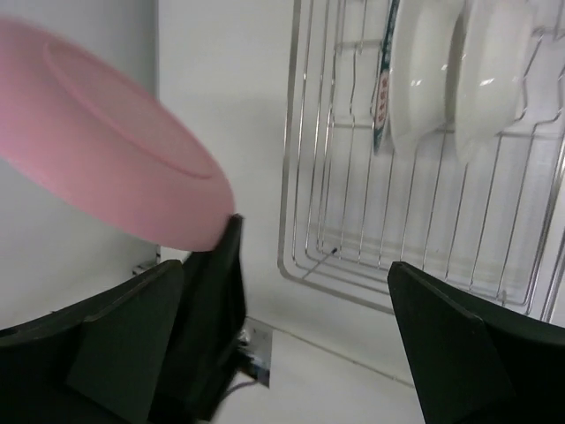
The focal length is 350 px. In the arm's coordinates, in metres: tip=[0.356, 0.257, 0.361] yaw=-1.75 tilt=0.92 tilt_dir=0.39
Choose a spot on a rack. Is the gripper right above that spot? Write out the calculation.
Rack: at (473, 224)
Going straight down, the gripper lands at: (447, 202)
Error right in the image ≈ 0.031 m
Error up in the image ≈ -0.027 m
Image right, in the arm's axes = (cos(yaw), sin(yaw)) = (cos(-1.75), sin(-1.75)) = (-0.178, -0.984)
Image up, in the arm's axes = (-sin(yaw), cos(yaw)) = (0.984, -0.178)
Move = error right × image right + error up × image up = 0.031 × (-0.178, -0.984) + (-0.027) × (0.984, -0.178) = (-0.032, -0.026) m
New position = tip + move = (0.356, 0.257) + (-0.032, -0.026) = (0.324, 0.231) m
Length of the move = √((-0.032)² + (-0.026)²) = 0.041 m
Lined up (within 0.02 m)? 0.041 ≥ 0.02, so no
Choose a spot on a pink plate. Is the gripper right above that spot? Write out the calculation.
Pink plate: at (83, 132)
Going straight down, the gripper lands at: (447, 202)
Error right in the image ≈ -0.086 m
Error up in the image ≈ 0.059 m
Image right, in the arm's axes = (cos(yaw), sin(yaw)) = (cos(-1.75), sin(-1.75)) = (-0.178, -0.984)
Image up, in the arm's axes = (-sin(yaw), cos(yaw)) = (0.984, -0.178)
Move = error right × image right + error up × image up = -0.086 × (-0.178, -0.984) + 0.059 × (0.984, -0.178) = (0.073, 0.074) m
New position = tip + move = (0.356, 0.257) + (0.073, 0.074) = (0.429, 0.331) m
Length of the move = √(0.073² + 0.074²) = 0.104 m
Lined up (within 0.02 m)? 0.104 ≥ 0.02, so no
